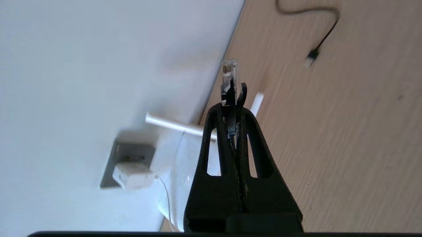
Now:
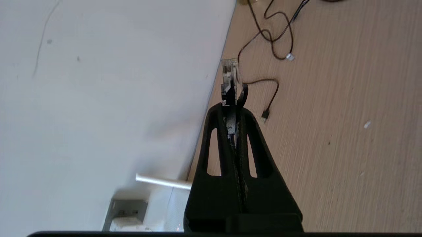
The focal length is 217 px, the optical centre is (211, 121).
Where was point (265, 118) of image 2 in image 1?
[313, 58]
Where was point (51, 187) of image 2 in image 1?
[37, 121]
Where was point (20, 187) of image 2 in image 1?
out of view
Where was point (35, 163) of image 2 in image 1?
[10, 87]
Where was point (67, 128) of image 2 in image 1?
[53, 41]
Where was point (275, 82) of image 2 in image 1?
[332, 13]
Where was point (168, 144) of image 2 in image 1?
[183, 82]
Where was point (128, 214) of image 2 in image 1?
[133, 159]
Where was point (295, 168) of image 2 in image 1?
[345, 124]
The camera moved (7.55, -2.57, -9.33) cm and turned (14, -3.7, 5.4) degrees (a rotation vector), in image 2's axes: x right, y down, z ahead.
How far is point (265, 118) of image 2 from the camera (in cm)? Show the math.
In image 1: (313, 58)
Lens distortion: small
Without the rotation = (313, 58) rotated by (-14, 3.7, -5.4) degrees = (322, 102)
Shift in x = 322 - 265 = 57 px
Pixels from centre = 322 - 211 = 111 px
Depth = (focal length · move right - pixels from centre · move ahead) / shift = (217 · 7.55 - 111 · (-9.33)) / 57 = (1638.35 - (-1035.63)) / 57 = 2673.98 / 57 = 46.9 cm
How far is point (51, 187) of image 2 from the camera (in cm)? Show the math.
In image 1: (37, 121)
Lens distortion: small
Without the rotation = (37, 121) rotated by (-14, 3.7, -5.4) degrees = (56, 190)
Shift in x = 56 - 51 = 5 px, too small to triangulate
Depth by eye ≈ 38.6 cm
